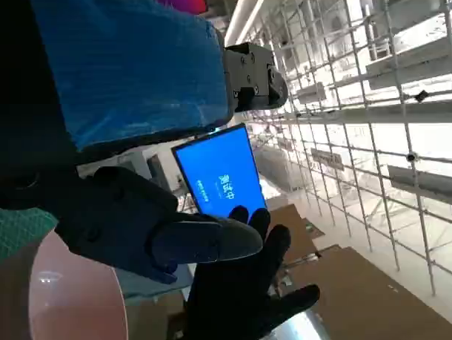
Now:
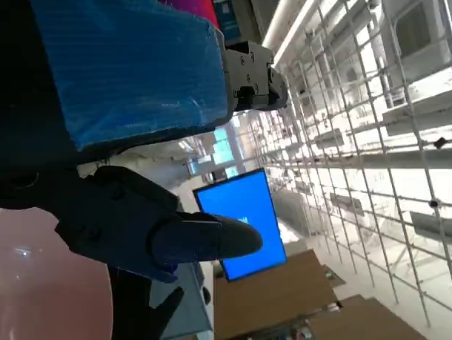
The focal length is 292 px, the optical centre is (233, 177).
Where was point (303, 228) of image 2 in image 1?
[285, 183]
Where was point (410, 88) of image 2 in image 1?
[395, 38]
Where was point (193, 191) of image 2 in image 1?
[172, 149]
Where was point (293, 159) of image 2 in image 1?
[275, 115]
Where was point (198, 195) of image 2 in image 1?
[178, 153]
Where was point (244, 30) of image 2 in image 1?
out of view
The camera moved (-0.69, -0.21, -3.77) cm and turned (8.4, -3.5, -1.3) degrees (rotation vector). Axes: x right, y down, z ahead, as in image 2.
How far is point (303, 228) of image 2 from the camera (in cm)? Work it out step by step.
Match in image 1: (285, 183)
Lens distortion: small
With the camera's turn undone = (285, 183) rotated by (-8.4, 3.5, 1.3) degrees = (304, 228)
Shift in x = 304 - 303 = 1 px, too small to triangulate
Depth: about 604.0 cm
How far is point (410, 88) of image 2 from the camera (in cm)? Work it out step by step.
Match in image 1: (395, 38)
Lens distortion: small
With the camera's turn undone = (395, 38) rotated by (-8.4, 3.5, 1.3) degrees = (412, 87)
Shift in x = 412 - 410 = 2 px, too small to triangulate
Depth: about 285.8 cm
